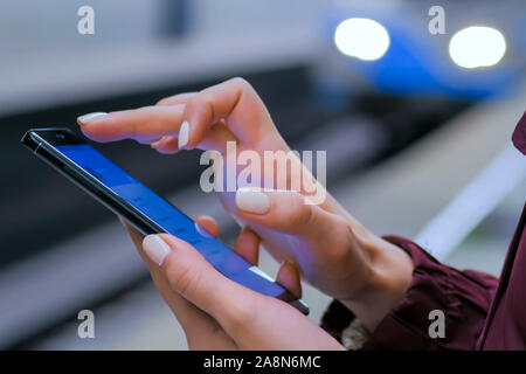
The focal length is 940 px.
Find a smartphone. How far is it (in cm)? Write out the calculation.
Pixel: (145, 206)
Edges: (28, 131), (306, 313)
Apparent size = sqrt((306 - 28)^2 + (313 - 131)^2) = 332 px
Physical size ≈ 14.3 cm
Depth = focal length * physical size / apparent size = 940 * 14.3 / 332 = 40.5 cm
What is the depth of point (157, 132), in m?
0.462
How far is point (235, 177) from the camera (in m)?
0.487
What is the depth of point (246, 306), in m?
0.370
